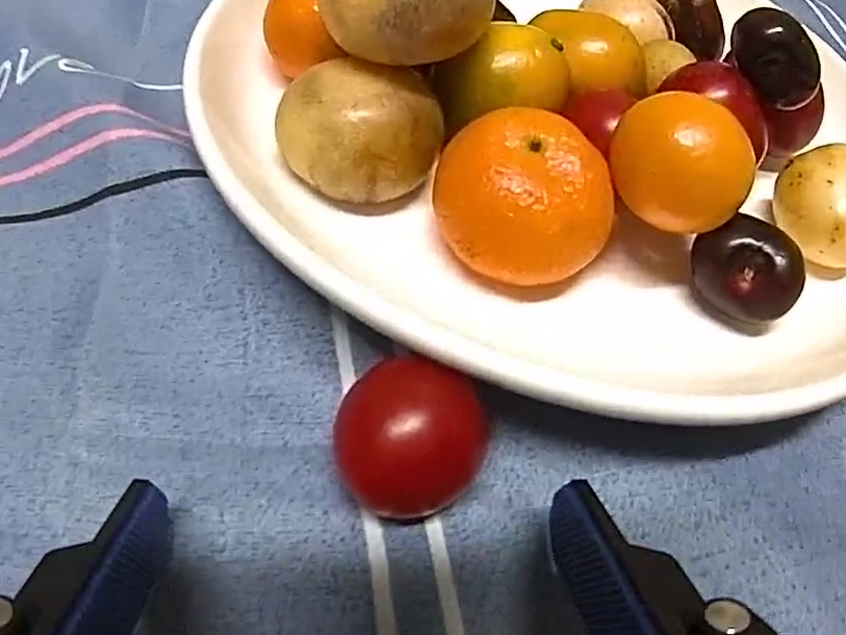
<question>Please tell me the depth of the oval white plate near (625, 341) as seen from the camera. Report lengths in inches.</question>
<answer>Approximately 5.9 in.</answer>
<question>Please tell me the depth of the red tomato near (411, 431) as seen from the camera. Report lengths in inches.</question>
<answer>Approximately 4.5 in.</answer>
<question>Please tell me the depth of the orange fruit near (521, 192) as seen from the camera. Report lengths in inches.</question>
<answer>Approximately 5.4 in.</answer>
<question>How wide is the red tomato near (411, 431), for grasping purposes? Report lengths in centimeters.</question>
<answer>I'd put it at 2.9 cm.</answer>
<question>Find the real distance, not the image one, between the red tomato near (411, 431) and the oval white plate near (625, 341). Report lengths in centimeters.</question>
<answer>roughly 6.8 cm</answer>
